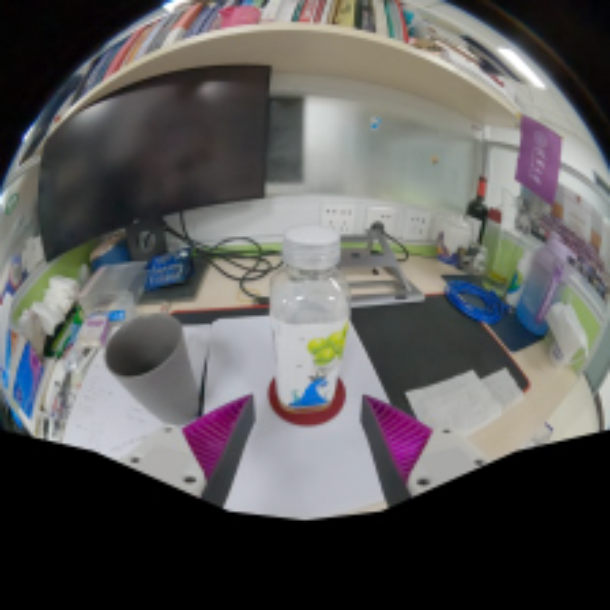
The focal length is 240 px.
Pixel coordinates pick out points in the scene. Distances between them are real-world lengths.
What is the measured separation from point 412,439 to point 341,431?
141 millimetres

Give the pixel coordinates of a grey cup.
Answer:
[156, 366]

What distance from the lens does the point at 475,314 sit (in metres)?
0.361

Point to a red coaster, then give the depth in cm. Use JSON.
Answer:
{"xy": [306, 412], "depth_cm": 22.2}

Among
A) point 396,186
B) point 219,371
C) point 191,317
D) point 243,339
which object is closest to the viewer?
point 219,371

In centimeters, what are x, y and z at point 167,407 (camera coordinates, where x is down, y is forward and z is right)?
(9.3, 17.1, -12.5)

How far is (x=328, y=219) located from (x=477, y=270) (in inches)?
16.17

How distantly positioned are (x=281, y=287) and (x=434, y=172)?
62.7 centimetres

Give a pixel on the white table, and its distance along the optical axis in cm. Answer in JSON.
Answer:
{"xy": [300, 477], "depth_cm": 17.0}

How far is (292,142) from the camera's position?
17.30 inches

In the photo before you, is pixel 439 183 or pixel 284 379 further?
pixel 439 183

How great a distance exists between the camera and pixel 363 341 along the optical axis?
0.327m

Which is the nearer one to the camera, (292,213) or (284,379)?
(284,379)

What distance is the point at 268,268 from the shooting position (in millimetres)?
492

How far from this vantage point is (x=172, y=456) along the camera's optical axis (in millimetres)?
68

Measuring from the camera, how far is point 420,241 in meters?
0.591

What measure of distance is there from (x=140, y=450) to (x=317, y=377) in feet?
0.477

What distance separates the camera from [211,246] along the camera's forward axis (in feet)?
1.762

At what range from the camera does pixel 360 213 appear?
1.757 ft

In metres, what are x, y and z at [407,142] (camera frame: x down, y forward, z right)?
(-0.411, 0.461, 0.257)
